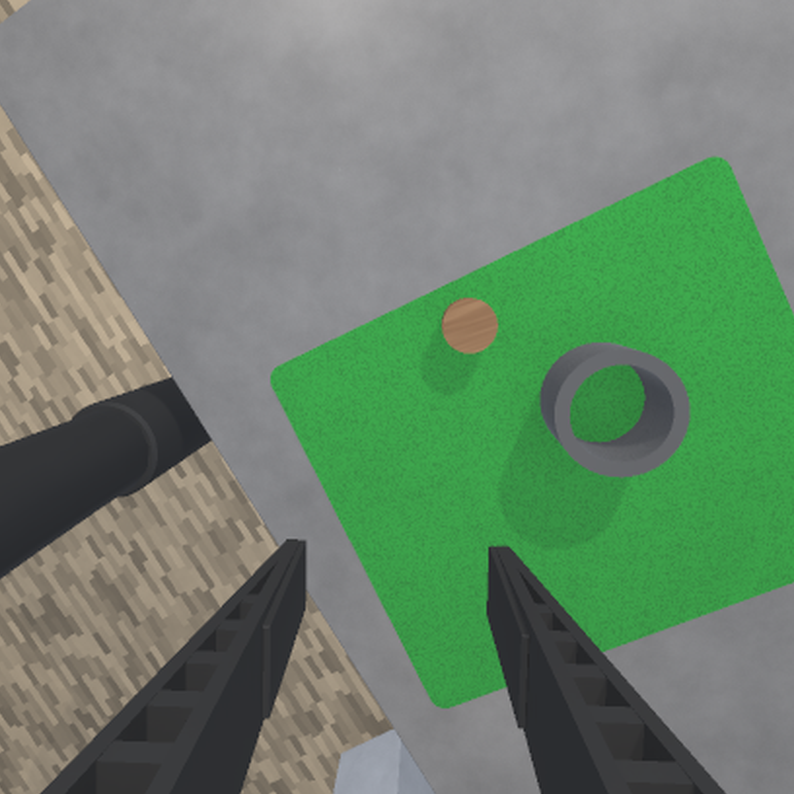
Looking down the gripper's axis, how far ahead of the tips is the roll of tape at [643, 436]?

259 millimeters

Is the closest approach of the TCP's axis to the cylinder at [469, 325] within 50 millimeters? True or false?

false

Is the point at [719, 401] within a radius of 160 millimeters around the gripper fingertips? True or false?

false

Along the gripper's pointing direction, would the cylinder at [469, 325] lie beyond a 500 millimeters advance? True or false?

false

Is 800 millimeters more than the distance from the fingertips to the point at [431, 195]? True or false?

true

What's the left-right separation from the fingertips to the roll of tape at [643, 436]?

right 196 millimeters

